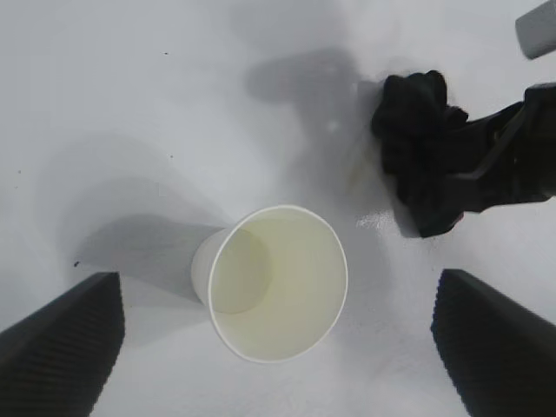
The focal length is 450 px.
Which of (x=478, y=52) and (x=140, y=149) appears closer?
(x=140, y=149)

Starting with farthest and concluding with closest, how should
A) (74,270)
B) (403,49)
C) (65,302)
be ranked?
(403,49) → (74,270) → (65,302)

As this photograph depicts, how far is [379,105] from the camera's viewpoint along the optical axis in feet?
1.11

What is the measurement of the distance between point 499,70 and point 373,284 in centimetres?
22.1

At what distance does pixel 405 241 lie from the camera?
0.34 metres

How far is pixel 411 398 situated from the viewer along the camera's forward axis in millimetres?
325

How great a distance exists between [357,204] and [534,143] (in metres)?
0.13

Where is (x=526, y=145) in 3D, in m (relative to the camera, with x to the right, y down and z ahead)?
(0.123, -0.026, 0.229)

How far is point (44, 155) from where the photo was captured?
241 millimetres

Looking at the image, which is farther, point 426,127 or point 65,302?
point 426,127

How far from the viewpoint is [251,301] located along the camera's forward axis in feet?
0.92

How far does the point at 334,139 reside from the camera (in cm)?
32.0

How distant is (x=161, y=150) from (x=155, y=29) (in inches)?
2.92

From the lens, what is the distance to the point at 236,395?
0.27 m

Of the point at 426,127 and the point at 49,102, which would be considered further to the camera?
the point at 426,127

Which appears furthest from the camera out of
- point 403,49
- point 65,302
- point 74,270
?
point 403,49

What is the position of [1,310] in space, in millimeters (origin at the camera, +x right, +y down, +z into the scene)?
(-141, 57, 226)

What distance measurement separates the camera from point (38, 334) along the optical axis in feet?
0.28

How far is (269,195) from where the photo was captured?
0.29 m

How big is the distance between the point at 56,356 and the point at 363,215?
0.26 metres

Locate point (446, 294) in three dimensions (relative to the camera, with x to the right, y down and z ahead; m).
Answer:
(0.042, 0.025, 0.117)

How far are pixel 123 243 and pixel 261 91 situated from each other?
0.13m

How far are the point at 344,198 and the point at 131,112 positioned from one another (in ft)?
0.50
